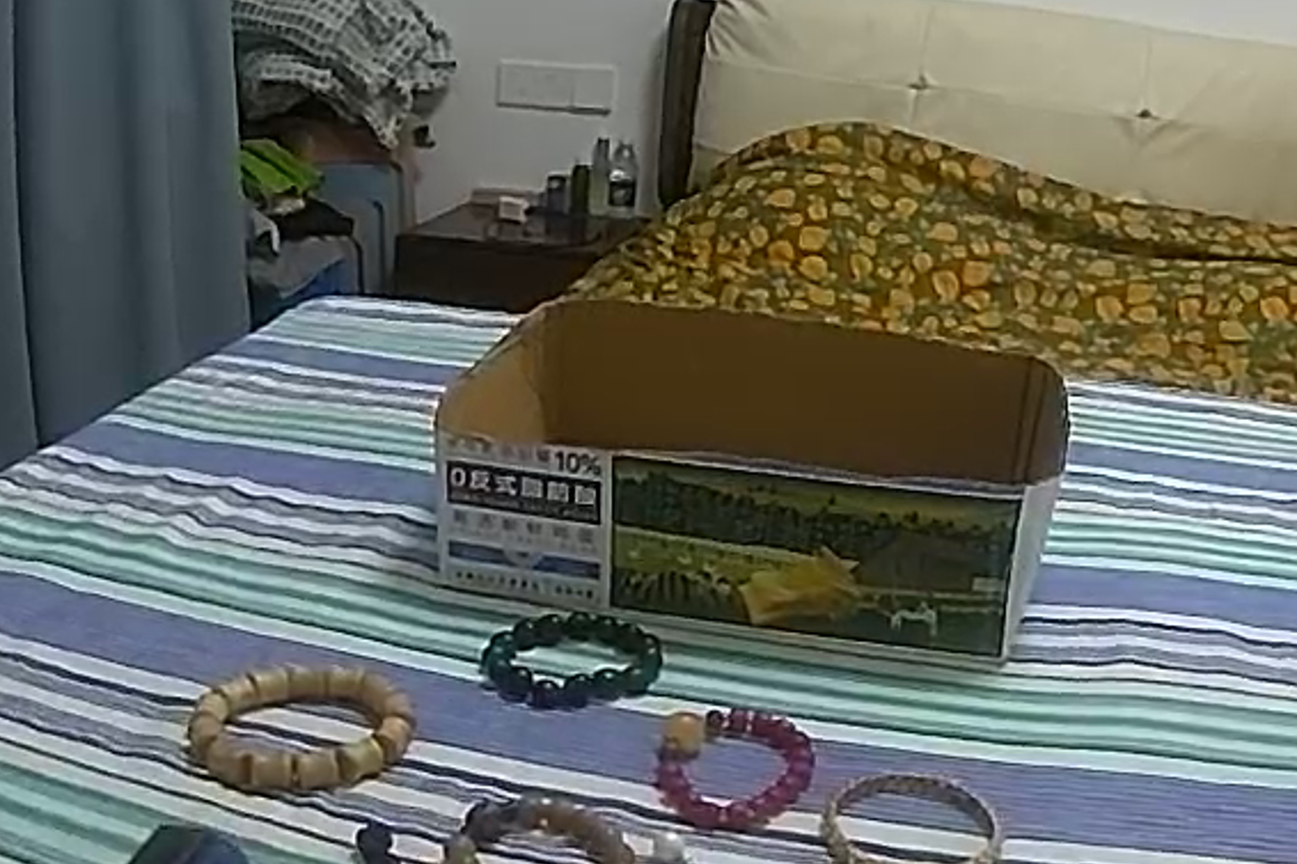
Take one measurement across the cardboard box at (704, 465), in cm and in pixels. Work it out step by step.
Physical size ≈ 28.1 cm
Endpoints: (436, 433), (1051, 507)
Size in pixels = √((1051 − 436)² + (507 − 433)²) = 619 px
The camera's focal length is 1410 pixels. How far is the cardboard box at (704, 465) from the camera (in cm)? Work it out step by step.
Depth = focal length × physical size ÷ size in pixels = 1410 × 28.1 ÷ 619 = 64.0 cm
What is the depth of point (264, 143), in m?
2.46
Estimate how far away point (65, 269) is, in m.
1.89
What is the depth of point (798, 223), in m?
2.43
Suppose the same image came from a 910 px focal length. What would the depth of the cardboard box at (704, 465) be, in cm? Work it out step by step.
Depth = focal length × physical size ÷ size in pixels = 910 × 28.1 ÷ 619 = 41.3 cm
